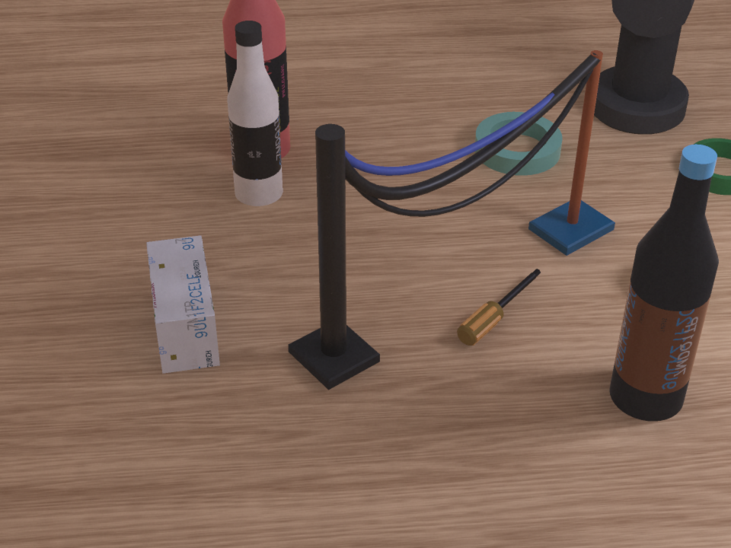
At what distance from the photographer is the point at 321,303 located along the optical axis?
1235mm

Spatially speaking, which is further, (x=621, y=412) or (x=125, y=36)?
(x=125, y=36)

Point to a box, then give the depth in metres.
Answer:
[183,304], 1.250 metres

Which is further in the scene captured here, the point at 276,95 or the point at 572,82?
the point at 276,95

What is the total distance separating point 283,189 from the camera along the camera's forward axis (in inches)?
60.05

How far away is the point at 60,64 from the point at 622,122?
0.801m

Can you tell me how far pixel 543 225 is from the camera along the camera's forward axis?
4.750 ft

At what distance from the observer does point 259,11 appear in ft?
4.728

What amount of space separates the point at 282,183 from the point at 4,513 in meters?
0.555

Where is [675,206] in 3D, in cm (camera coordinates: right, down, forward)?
(27.8, -6.0, 109.0)

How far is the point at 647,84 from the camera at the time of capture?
5.253 feet

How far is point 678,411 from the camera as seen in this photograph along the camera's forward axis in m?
1.235

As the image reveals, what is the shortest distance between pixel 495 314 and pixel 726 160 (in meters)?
0.460

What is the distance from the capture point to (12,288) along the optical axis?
1380 millimetres

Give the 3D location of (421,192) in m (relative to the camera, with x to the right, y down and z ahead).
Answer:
(0.057, -0.082, 1.231)

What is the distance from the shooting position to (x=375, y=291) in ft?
4.521

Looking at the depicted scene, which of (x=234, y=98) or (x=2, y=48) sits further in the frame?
(x=2, y=48)

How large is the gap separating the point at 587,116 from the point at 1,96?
0.827 m
